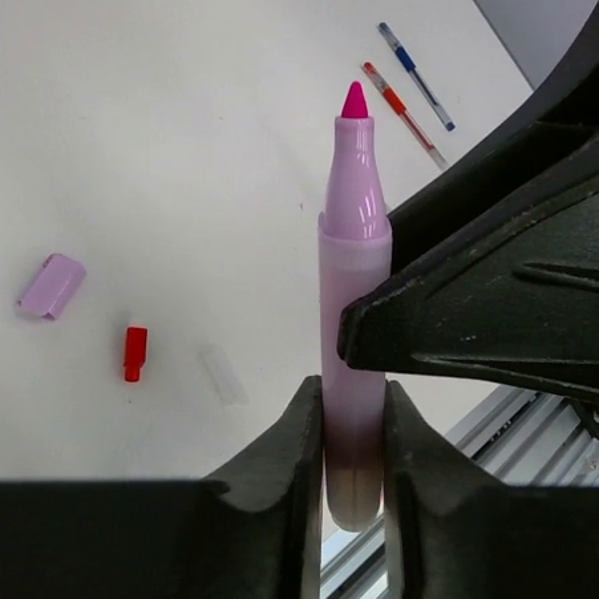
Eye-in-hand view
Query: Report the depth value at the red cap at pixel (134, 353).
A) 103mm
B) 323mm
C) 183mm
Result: B
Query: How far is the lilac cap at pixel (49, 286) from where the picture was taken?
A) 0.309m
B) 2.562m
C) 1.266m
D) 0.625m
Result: A
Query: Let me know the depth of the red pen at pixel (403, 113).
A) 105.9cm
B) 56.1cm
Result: B
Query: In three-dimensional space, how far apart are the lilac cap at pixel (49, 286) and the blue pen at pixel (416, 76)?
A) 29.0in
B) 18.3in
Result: B
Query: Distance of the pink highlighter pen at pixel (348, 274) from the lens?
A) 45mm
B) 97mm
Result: B
